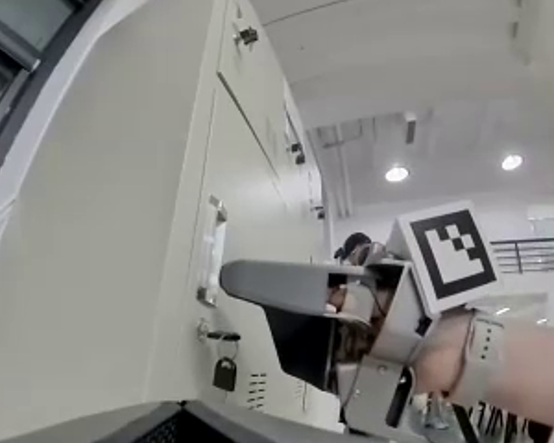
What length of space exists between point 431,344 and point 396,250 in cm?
6.7

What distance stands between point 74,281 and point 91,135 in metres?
0.236

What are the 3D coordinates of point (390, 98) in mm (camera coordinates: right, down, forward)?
(775, -803, 1863)

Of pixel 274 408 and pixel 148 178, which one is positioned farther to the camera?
pixel 274 408

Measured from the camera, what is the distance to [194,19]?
385 mm

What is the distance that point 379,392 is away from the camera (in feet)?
0.564

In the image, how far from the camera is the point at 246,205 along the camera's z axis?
372 millimetres

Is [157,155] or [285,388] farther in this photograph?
[285,388]

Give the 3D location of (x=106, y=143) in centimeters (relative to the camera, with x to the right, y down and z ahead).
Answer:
(-21.2, -11.0, 31.1)

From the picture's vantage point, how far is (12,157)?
0.507m

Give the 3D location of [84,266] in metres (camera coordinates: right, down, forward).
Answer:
(-0.186, 0.042, 0.224)

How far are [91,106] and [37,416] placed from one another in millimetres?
473

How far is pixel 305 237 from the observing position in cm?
76.2

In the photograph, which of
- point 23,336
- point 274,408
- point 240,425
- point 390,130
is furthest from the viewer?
point 390,130

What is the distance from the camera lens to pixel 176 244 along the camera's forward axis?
21.0 cm

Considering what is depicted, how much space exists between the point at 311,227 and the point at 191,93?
0.639m

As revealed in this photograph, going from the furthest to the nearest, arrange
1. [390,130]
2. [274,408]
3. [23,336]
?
[390,130], [274,408], [23,336]

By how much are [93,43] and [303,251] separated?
82.9cm

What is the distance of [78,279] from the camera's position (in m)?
0.219

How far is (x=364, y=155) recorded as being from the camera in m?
5.704

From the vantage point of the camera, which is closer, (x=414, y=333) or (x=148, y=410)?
(x=148, y=410)

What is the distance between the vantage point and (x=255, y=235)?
39.3 centimetres

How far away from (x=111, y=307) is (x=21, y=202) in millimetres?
374
